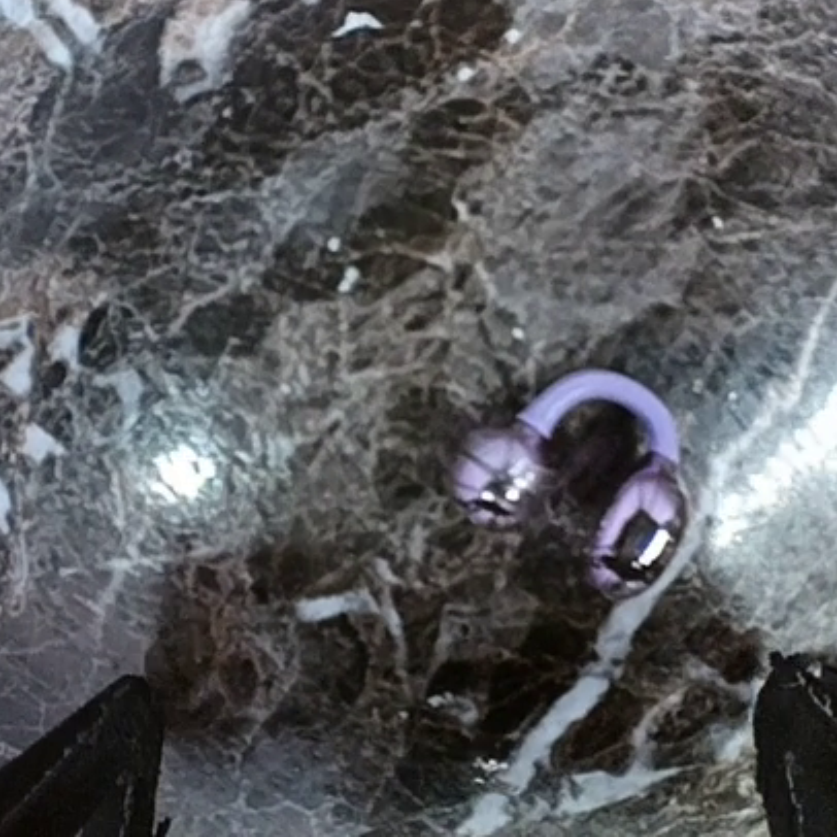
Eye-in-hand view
In its own frame, the gripper should go toward the earbud at (499, 466) by 0 cm right and 3 cm up.
